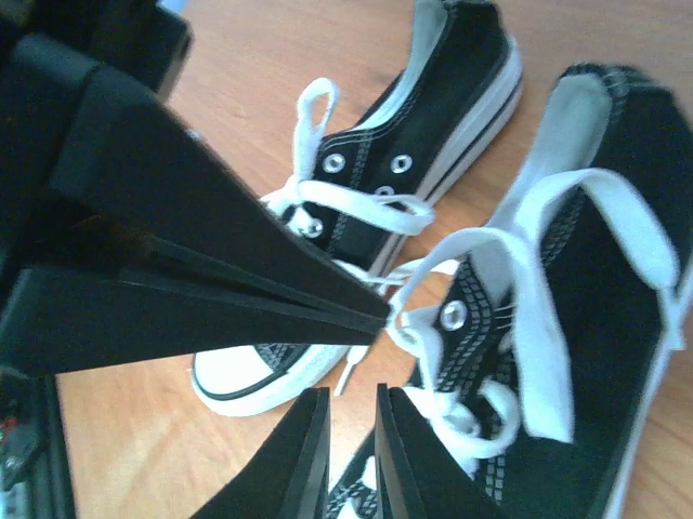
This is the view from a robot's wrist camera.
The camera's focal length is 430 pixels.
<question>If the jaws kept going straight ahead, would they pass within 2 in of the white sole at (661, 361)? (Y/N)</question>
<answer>N</answer>
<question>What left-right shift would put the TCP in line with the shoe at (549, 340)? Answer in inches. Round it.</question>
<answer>right: 2</answer>
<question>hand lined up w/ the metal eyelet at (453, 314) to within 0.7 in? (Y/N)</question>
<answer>N</answer>
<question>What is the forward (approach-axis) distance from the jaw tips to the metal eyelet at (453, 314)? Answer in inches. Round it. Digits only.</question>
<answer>2</answer>
